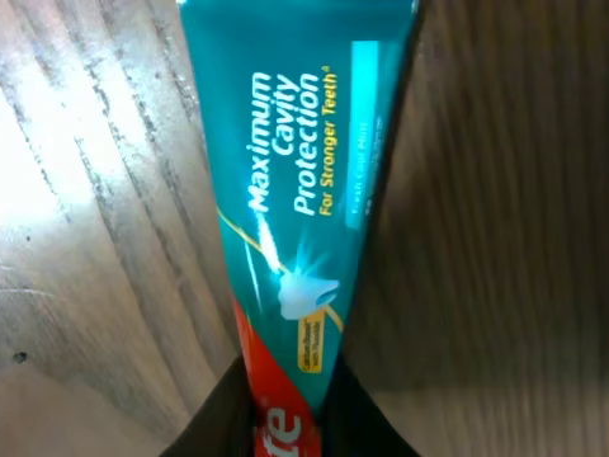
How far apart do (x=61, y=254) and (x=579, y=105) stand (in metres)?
0.10

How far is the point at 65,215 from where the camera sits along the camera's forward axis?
76 mm

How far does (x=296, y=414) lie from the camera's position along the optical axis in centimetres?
7.3

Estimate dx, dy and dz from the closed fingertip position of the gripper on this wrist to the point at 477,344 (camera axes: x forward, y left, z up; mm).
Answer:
(1, -46, 8)

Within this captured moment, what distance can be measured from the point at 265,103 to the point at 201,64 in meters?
0.01

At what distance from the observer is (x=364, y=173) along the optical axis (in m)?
0.07

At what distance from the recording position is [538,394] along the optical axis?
0.338 ft

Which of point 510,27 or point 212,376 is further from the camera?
point 212,376

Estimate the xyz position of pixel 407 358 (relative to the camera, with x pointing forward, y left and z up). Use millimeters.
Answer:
(95, -23, -30)

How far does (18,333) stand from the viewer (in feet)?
0.28

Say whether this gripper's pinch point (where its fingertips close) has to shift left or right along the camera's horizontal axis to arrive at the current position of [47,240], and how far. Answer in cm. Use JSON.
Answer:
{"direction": "left", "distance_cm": 4.4}

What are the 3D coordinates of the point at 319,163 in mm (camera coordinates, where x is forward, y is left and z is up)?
(65, -2, 10)

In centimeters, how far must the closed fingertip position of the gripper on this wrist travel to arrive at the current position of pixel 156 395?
2.9

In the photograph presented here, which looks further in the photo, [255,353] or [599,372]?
[599,372]

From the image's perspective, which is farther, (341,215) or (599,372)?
(599,372)

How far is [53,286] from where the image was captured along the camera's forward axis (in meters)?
0.08

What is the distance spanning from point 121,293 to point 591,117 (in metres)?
0.10

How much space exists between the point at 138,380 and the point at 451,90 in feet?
0.29

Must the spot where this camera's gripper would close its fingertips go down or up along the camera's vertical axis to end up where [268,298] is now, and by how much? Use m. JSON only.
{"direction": "up", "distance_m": 0.022}

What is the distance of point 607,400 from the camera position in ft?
0.34

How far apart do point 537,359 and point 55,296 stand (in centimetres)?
10.9

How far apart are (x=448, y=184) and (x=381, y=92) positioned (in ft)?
0.08

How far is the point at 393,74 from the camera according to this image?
2.56 inches

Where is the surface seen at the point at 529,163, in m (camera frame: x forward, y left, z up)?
(0.079, -0.042, 0.012)

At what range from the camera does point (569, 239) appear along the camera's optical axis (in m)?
0.09
